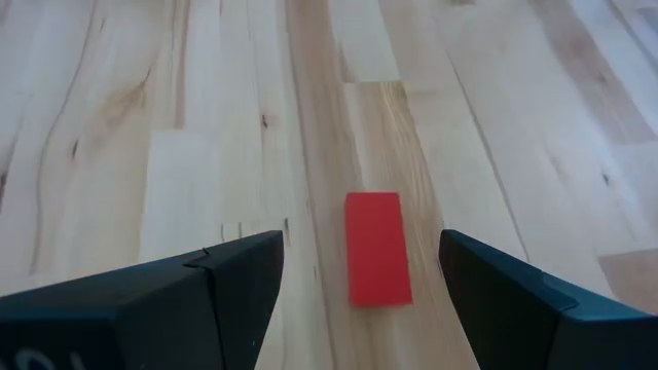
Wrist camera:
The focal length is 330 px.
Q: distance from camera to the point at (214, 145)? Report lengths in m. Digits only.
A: 0.213
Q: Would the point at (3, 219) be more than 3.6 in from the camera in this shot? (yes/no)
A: yes
